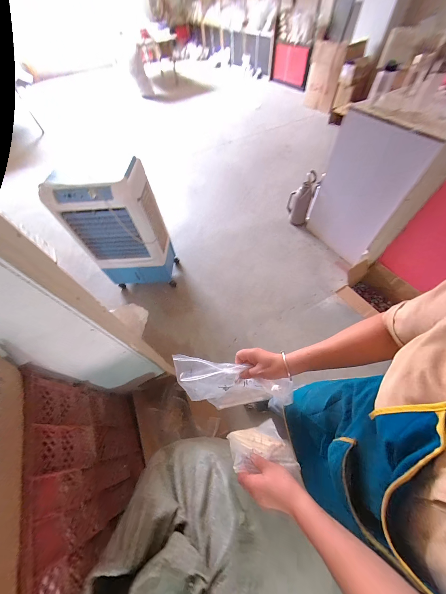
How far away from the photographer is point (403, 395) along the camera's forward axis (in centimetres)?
24.3

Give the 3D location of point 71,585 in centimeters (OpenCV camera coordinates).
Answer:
(-30.0, 57.3, 40.2)

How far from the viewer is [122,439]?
82.1 cm

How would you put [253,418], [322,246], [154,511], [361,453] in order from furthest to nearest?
1. [322,246]
2. [253,418]
3. [154,511]
4. [361,453]

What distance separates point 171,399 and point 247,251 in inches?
57.99

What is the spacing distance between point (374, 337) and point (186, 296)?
62.39 inches

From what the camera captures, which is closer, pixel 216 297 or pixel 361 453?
pixel 361 453

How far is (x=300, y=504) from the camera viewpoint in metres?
0.353

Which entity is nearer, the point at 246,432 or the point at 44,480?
the point at 44,480

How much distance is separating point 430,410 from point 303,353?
224 millimetres

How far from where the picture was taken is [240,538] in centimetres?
53.8

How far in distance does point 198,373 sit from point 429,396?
1.340ft

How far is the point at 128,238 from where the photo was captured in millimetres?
1284

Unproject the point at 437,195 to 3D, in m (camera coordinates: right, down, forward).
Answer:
(1.118, -0.530, 1.061)

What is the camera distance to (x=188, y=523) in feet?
1.574

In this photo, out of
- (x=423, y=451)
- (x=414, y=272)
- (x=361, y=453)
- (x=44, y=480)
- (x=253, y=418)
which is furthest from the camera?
(x=414, y=272)

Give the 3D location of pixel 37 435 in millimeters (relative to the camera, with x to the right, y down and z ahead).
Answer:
(-430, 323, 472)

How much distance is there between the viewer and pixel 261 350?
0.475 m

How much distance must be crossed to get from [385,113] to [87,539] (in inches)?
94.04

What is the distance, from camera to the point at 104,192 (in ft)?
3.432

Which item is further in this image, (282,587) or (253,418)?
(253,418)

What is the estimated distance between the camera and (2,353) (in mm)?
462

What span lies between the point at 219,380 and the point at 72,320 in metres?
0.395
